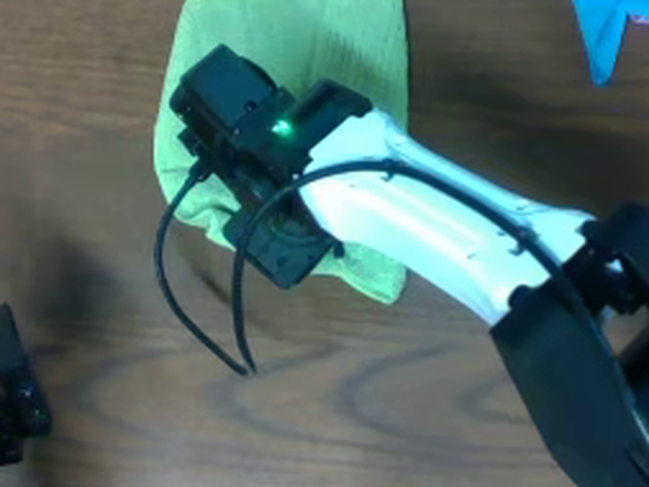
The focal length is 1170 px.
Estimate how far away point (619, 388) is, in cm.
49.6
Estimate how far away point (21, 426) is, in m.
0.747
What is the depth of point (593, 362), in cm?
49.1
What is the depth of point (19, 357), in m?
0.717
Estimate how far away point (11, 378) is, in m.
0.718
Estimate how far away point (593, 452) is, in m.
0.500
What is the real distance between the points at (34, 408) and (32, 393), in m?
0.016
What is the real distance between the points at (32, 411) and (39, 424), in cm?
1.6
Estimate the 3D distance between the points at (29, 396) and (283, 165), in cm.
23.0
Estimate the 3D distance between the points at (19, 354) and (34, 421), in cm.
5.2
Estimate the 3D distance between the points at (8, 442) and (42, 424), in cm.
3.2
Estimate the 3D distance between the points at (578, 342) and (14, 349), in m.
0.382
